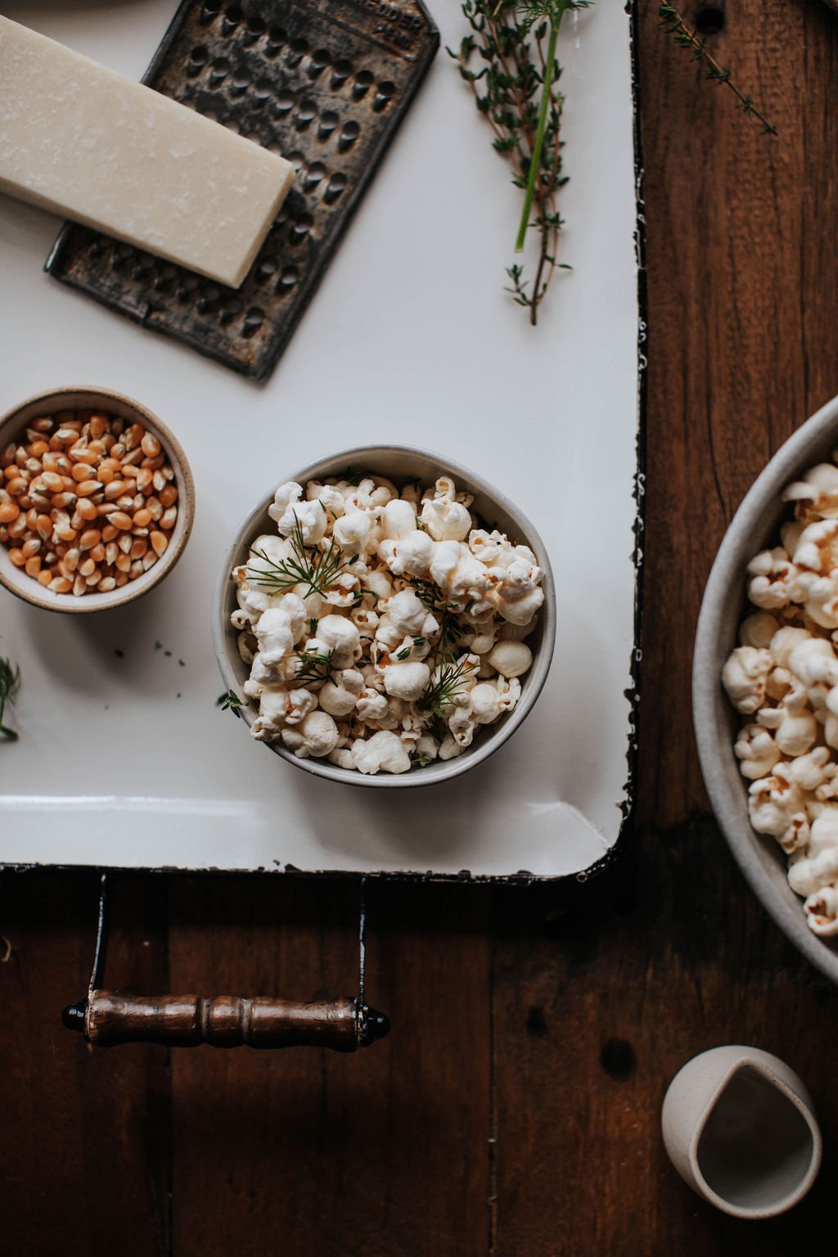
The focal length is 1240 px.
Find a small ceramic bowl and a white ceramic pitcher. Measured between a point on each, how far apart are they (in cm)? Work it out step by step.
Small ceramic bowl: at (488, 515), depth ≈ 47.4 cm
White ceramic pitcher: at (741, 1132), depth ≈ 50.0 cm
Offset across the image ≈ 26.6 cm
Depth offset = 50.0 − 47.4 = 2.6 cm
Straight-line distance = √(offset across the image² + depth offset²) = √(26.6² + 2.6²) = 26.7 cm
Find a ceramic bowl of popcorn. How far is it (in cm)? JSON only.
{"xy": [384, 619], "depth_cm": 44.9}
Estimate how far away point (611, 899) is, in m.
0.526
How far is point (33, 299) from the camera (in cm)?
50.2
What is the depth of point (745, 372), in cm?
51.5
